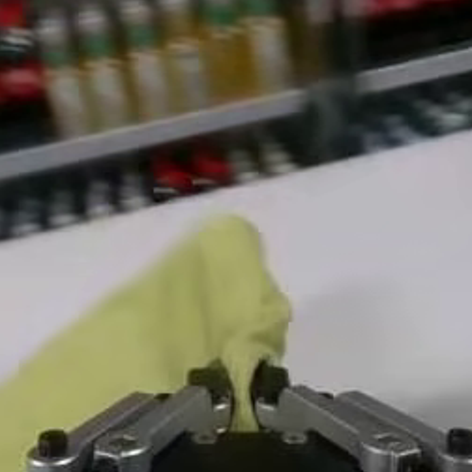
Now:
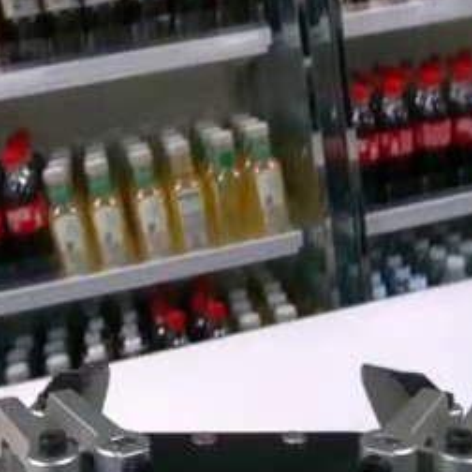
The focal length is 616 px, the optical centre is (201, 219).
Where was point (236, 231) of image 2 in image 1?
[235, 90]
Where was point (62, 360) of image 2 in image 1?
[68, 219]
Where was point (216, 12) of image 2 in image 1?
out of view
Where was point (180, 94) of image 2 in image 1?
out of view
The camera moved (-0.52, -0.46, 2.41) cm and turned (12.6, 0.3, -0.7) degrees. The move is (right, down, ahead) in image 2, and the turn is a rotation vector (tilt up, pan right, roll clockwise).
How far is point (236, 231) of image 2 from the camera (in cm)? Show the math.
Match in image 1: (235, 90)
Lens distortion: small
Without the rotation = (235, 90) rotated by (-12.6, -0.3, 0.7) degrees = (232, 228)
Disparity in x = 232 − 236 = -4 px, too small to triangulate
Depth ≈ 111.4 cm
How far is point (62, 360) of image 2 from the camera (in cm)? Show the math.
Match in image 1: (68, 219)
Lens distortion: small
Without the rotation = (68, 219) rotated by (-12.6, -0.3, 0.7) degrees = (60, 355)
Disparity in y = 355 − 360 = -5 px, too small to triangulate
Depth ≈ 110.6 cm
